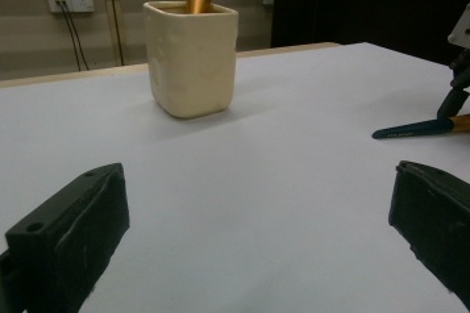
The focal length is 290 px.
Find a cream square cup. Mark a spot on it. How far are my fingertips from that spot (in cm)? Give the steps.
Where the fingertips would meet: at (256, 171), depth ~ 11.2 cm
Cream square cup: at (190, 40), depth ~ 26.7 cm
Forward = object depth - fingertip depth = 26.7 - 11.2 = 15.5 cm
Right of the fingertips ~ -4.8 cm
Down from the fingertips ~ -11.4 cm
Straight-line distance = sqrt(forward**2 + right**2 + down**2) = sqrt(15.5**2 + (-4.8)**2 + (-11.4)**2) = 19.8 cm
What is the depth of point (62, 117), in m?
0.308
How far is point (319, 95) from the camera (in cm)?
40.5
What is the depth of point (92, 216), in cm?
7.2
